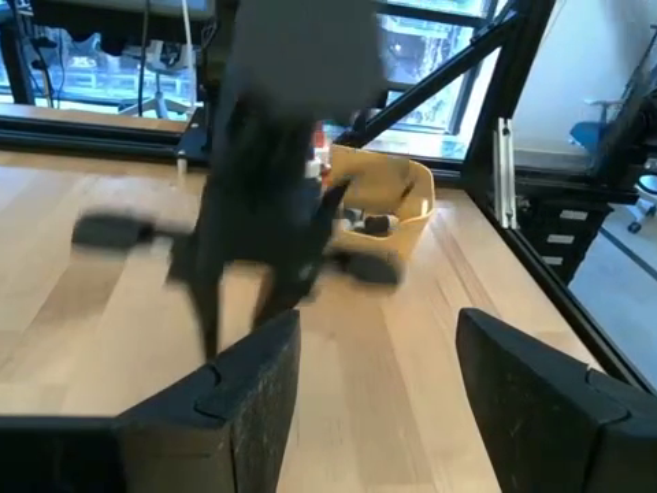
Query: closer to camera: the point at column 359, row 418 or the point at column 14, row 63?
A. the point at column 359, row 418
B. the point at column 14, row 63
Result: A
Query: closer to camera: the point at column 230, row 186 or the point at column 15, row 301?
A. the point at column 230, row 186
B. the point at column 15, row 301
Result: A
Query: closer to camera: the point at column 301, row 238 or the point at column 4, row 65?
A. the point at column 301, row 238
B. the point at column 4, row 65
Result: A
